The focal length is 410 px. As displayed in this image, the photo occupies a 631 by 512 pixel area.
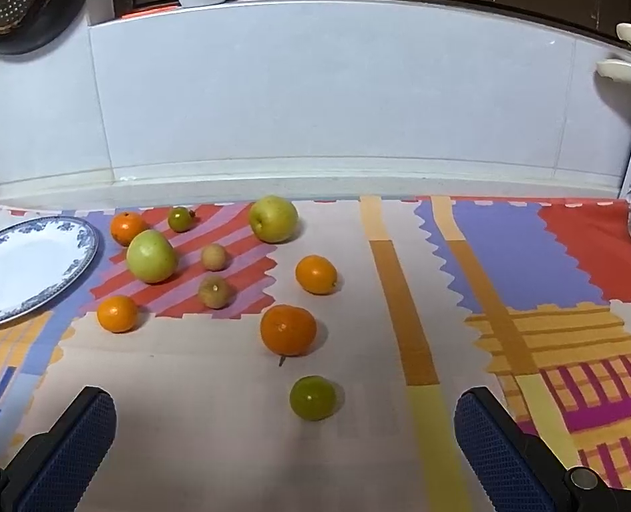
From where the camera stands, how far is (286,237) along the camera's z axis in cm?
42.5

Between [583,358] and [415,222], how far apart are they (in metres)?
0.25

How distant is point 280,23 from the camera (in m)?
0.39

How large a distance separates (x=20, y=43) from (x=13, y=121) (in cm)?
11.9

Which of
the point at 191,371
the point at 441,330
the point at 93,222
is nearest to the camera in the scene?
the point at 191,371

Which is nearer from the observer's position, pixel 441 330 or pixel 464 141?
pixel 441 330

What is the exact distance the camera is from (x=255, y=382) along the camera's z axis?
11.05 inches

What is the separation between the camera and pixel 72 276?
36.0 centimetres

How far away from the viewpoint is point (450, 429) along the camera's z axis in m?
0.24

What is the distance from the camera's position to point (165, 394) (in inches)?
10.50

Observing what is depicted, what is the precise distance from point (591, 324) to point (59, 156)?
0.65 metres

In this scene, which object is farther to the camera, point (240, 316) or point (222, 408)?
point (240, 316)

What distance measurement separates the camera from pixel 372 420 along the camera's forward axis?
25.4cm

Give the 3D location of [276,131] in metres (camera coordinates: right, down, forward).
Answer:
(-0.044, -0.145, 0.463)

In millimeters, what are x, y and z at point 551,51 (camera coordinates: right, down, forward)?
(295, -252, 402)

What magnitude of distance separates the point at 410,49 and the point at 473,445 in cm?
42.9

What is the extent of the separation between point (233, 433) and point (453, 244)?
308 mm

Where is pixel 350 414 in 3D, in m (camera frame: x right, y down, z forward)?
(0.025, 0.104, 0.258)

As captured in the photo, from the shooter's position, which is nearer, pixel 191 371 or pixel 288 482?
pixel 288 482

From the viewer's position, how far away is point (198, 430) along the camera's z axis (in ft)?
0.80

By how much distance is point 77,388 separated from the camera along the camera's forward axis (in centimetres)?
26.3

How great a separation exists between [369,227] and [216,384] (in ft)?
0.85

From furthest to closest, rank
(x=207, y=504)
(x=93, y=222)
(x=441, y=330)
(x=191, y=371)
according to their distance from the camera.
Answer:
(x=93, y=222) → (x=441, y=330) → (x=191, y=371) → (x=207, y=504)
